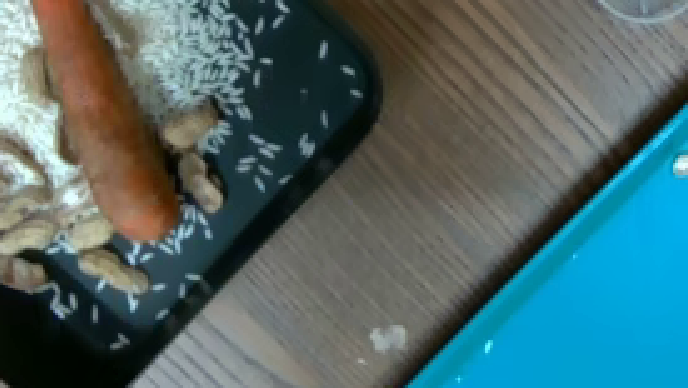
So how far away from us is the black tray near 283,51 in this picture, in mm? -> 318 mm
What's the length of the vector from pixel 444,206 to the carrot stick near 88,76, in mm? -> 143 mm
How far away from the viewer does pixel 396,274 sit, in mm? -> 332 mm
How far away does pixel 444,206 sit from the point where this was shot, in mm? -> 323 mm
